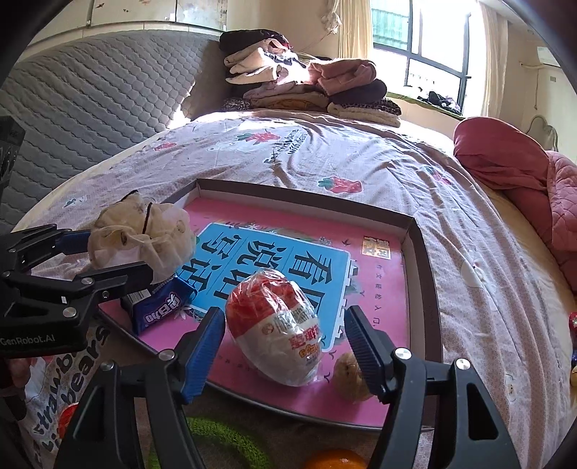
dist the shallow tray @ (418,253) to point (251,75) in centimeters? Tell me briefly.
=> A straight line from the shallow tray @ (418,253) to point (251,75) would be 122 centimeters long.
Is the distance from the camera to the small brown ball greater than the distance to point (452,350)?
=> No.
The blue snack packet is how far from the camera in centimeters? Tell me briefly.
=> The z-distance from the camera to the blue snack packet is 15 centimeters.
